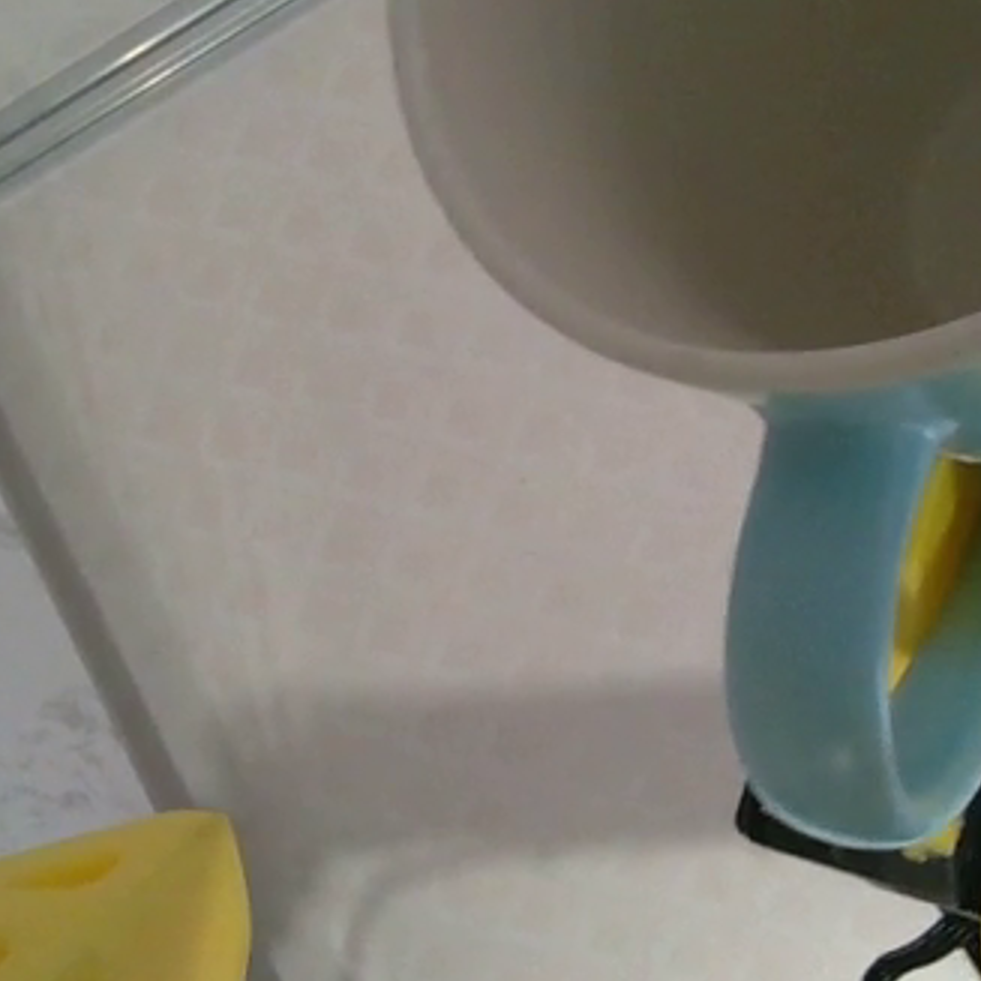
Query: Verify: TCP axis passes within 40 millimetres of the light blue mug.
A. No
B. Yes
Result: A.
Query: The handle at x=862, y=766 closer than 40 millimetres to the fingertips?
A. Yes
B. No
Result: A.
Query: Give the along-axis distance from the fingertip plane to the light blue mug.
A. 18 millimetres
B. 82 millimetres
C. 38 millimetres
Result: B.
